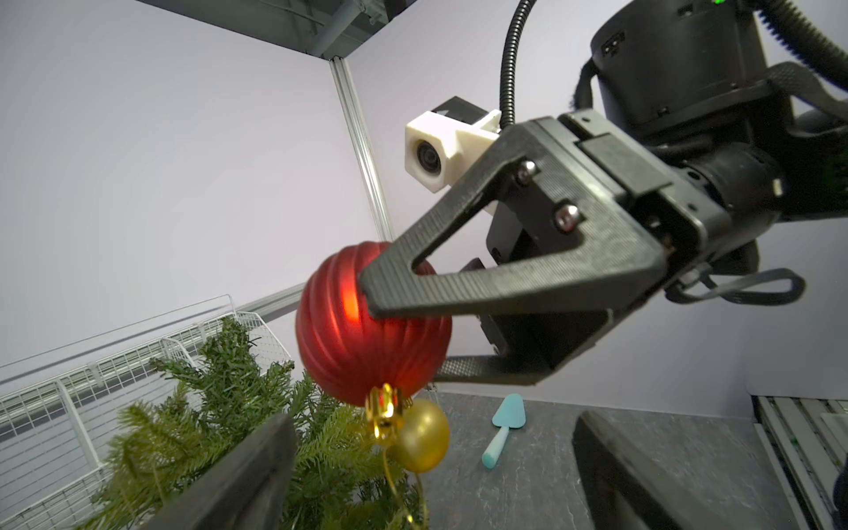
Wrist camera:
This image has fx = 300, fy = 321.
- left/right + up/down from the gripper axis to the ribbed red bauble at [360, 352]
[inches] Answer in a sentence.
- Aligning the claw with the ribbed red bauble at [360, 352] in the gripper's frame takes 0.8 in to the left and 1.0 in up.
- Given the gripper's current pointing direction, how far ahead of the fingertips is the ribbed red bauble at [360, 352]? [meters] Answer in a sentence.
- In the pointing direction, the distance still to close between the jaws and the ribbed red bauble at [360, 352] is 0.006 m.
